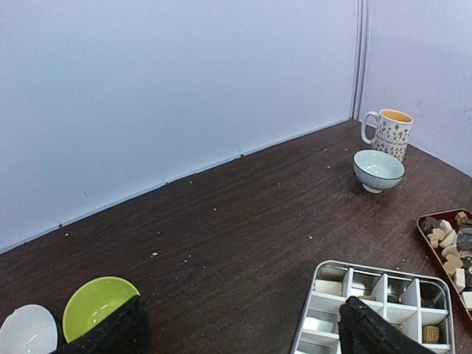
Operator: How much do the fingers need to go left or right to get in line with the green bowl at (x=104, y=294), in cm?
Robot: Left by 18.6 cm
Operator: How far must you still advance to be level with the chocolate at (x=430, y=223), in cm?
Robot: Approx. 22.7 cm
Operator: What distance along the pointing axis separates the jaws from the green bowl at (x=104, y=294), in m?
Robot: Approx. 0.124 m
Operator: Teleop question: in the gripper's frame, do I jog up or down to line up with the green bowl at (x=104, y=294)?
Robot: Down
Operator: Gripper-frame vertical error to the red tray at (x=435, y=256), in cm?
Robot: Down by 13.9 cm
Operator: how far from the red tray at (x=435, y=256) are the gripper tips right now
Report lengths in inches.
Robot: Approx. 14.6 in
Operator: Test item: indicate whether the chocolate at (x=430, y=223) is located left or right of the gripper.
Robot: Right
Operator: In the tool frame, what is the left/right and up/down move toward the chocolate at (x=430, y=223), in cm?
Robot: Right by 32.6 cm and down by 11.8 cm
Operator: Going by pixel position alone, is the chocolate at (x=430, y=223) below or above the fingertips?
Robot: Above
